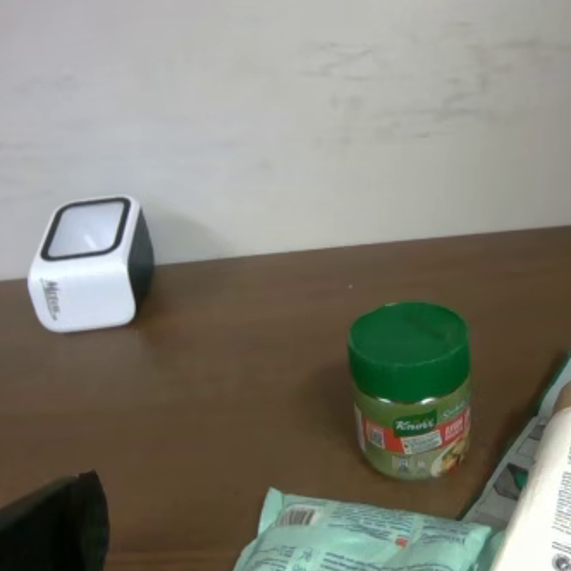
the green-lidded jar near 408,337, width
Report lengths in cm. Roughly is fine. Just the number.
6
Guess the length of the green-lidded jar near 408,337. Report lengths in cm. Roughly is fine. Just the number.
10
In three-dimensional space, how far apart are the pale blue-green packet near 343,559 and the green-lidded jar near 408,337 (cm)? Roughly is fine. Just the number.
11
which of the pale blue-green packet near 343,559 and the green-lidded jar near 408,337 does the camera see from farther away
green-lidded jar
